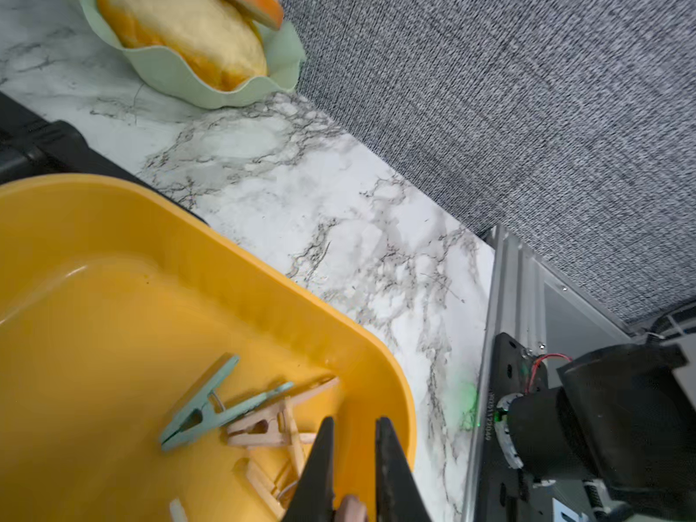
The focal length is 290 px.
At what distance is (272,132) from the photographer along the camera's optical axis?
1.092 feet

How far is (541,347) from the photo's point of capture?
357 mm

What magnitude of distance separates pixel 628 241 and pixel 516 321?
222mm

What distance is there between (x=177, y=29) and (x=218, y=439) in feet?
1.000

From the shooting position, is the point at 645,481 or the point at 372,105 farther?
the point at 372,105

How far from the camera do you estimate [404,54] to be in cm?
39.3

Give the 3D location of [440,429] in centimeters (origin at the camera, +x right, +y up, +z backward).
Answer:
(7.8, -13.3, -24.3)

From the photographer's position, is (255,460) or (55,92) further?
(55,92)

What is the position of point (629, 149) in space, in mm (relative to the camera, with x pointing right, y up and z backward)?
(350, 130, -364)

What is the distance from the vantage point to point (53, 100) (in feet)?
0.760

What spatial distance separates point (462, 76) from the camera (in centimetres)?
38.3

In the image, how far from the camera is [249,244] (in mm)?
249

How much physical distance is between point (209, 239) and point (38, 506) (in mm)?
134

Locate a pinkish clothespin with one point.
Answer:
(352,508)

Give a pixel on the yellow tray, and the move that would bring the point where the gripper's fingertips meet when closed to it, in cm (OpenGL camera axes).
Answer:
(238,253), offset (-6.4, 5.6, -7.6)

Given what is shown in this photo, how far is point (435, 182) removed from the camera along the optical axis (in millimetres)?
475

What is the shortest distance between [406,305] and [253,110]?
26.8 cm

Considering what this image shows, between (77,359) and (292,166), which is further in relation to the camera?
(292,166)

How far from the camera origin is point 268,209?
0.908ft
